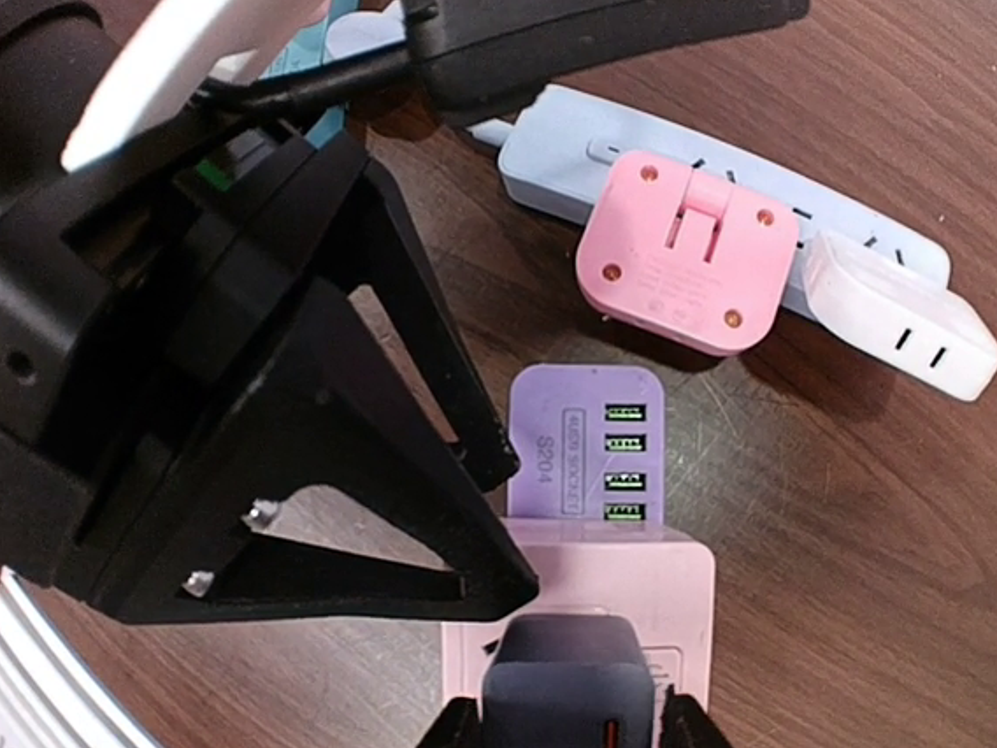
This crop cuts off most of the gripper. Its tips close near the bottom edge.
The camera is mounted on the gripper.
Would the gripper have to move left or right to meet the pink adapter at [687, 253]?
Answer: right
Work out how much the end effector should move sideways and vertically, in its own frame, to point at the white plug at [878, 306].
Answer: 3.2 in to the right, 2.1 in up
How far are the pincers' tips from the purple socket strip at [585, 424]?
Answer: 4.2 in
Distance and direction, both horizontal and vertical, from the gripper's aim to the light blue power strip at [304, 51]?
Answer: 4.4 in to the left, 5.6 in up
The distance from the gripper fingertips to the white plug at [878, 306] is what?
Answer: 5.0 in
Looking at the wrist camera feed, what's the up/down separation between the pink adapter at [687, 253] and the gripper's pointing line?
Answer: 2.3 in up
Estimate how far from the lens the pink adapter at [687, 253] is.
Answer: 7.0 in
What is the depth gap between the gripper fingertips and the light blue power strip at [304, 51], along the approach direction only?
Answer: 7.3 in
